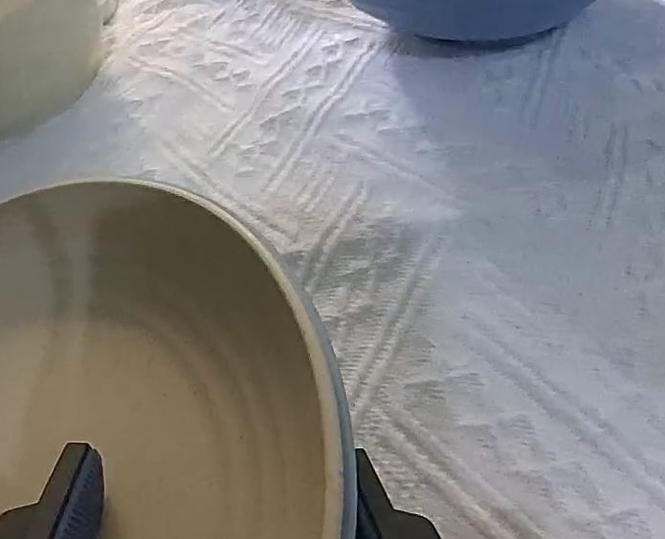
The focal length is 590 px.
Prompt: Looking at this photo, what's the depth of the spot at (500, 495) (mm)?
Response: 120 millimeters

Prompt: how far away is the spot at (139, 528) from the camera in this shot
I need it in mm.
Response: 114 millimeters

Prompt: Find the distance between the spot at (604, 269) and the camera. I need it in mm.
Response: 148 millimeters

